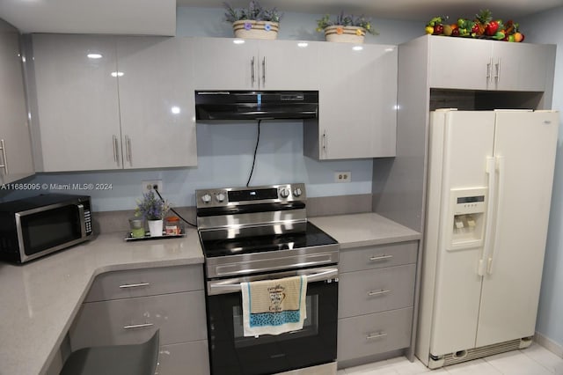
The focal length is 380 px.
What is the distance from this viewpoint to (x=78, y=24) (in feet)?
6.07

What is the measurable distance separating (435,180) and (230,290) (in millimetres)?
1362

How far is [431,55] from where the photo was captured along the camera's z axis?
222cm

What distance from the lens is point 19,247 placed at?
73.7 inches

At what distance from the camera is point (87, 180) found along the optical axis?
242cm

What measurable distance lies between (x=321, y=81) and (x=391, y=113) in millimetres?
537

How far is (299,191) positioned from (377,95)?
827mm

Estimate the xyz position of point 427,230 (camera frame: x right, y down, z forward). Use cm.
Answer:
(92, 27, 239)

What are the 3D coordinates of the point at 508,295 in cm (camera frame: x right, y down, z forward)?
(150, 71, 250)

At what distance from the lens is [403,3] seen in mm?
2400

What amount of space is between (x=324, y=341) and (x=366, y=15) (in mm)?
2200

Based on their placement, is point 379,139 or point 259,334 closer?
point 259,334

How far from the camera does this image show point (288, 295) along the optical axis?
2.13 m

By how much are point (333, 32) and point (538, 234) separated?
6.15 feet

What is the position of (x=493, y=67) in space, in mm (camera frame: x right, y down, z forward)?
(1332, -756, 2381)

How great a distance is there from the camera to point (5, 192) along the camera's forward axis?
7.48 ft

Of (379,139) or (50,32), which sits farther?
(379,139)

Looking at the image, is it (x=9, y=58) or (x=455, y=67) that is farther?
(x=455, y=67)

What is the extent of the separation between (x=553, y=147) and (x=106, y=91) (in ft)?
8.91

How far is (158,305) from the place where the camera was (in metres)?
2.03

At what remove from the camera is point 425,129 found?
2.27 meters
